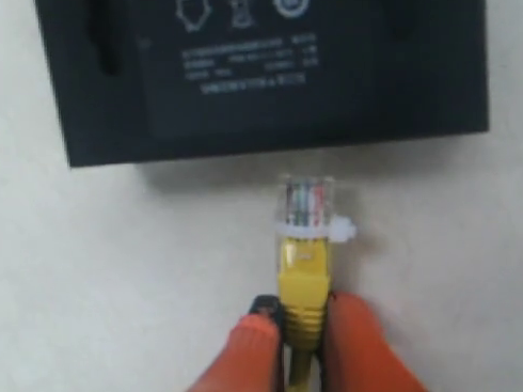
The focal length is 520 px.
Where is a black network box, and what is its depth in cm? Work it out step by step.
Position in the image: (257, 50)
Edges: (48, 63), (486, 52)
Span in the image = sqrt((486 - 48)**2 + (63 - 52)**2) = 438 px
Physical span ~ 8.1 cm
Distance from the camera = focal length * physical span / span in the image = 520 * 8.1 / 438 = 9.6 cm
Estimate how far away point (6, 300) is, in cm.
14.7
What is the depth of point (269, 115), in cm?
9.8
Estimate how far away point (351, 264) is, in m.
0.127
